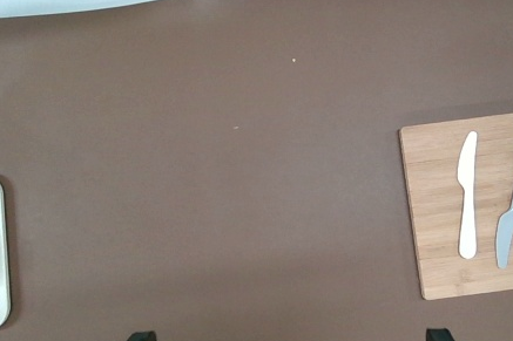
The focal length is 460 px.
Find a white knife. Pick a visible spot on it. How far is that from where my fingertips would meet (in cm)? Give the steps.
Where the fingertips would meet: at (292, 338), depth ≈ 16.4 cm
White knife: at (466, 164), depth ≈ 62.0 cm
Forward = object depth − fingertip depth = 62.0 − 16.4 = 45.6 cm
Right of the fingertips ≈ 20.8 cm
Down from the fingertips ≈ -7.1 cm
Straight-line distance = √(forward² + right² + down²) = √(45.6² + 20.8² + (-7.1)²) = 50.6 cm
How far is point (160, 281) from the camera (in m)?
0.626
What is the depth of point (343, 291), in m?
0.623
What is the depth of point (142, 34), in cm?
66.0
